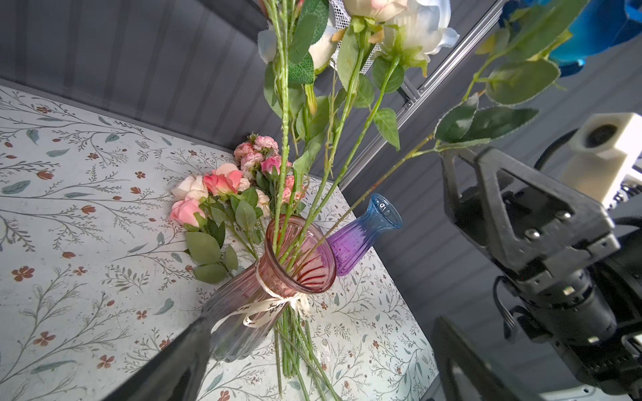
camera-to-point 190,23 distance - 0.453 m
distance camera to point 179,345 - 0.076 m
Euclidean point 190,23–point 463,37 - 0.827 m
